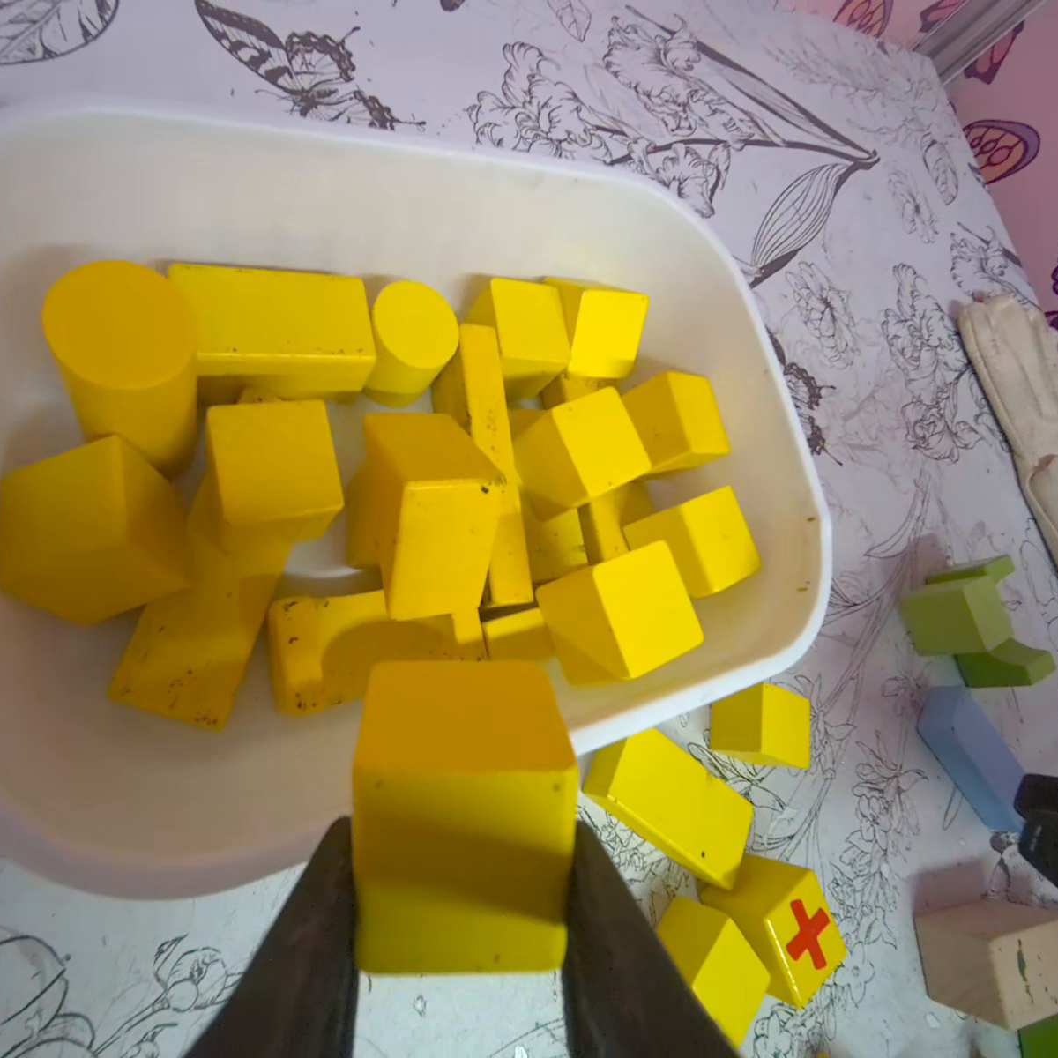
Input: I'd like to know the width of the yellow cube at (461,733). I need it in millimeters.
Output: About 29 mm
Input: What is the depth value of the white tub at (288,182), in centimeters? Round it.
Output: About 17 cm
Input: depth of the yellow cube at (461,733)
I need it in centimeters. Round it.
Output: About 8 cm
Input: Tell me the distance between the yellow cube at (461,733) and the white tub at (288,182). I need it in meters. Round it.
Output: About 0.15 m
